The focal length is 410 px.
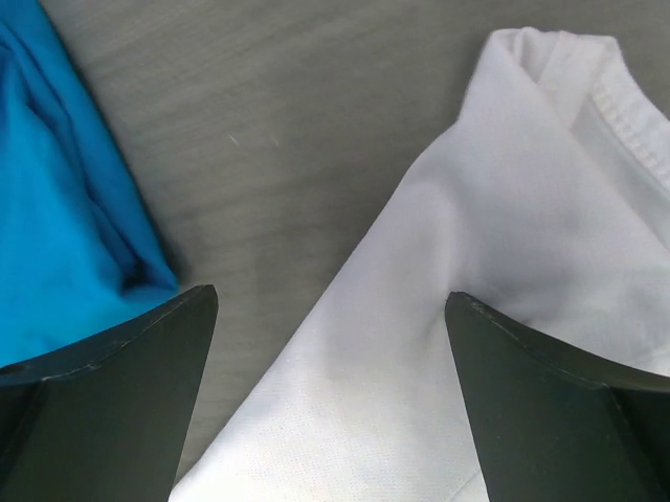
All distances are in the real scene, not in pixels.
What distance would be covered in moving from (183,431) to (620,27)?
178mm

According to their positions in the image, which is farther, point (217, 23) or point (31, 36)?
point (31, 36)

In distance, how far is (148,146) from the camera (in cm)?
19.9

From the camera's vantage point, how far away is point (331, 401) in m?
0.164

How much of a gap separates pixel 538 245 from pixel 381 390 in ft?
0.256

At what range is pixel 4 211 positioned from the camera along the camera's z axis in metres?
0.196

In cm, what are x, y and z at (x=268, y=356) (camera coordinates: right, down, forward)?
(-3.1, 4.8, 18.6)

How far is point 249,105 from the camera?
17.4 cm

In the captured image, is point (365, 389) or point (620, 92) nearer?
point (620, 92)

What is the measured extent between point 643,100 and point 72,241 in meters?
0.212

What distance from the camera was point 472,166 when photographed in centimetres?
13.7

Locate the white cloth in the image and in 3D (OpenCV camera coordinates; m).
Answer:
(504, 260), at (0.056, 0.003, 0.136)

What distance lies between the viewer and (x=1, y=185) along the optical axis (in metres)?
0.195

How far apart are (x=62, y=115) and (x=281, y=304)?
5.34 inches

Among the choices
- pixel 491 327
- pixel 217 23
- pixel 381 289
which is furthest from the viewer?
pixel 217 23

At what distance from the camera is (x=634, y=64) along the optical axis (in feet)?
0.400

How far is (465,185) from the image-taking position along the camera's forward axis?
0.138 m

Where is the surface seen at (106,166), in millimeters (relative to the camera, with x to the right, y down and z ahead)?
(-108, -39, 190)
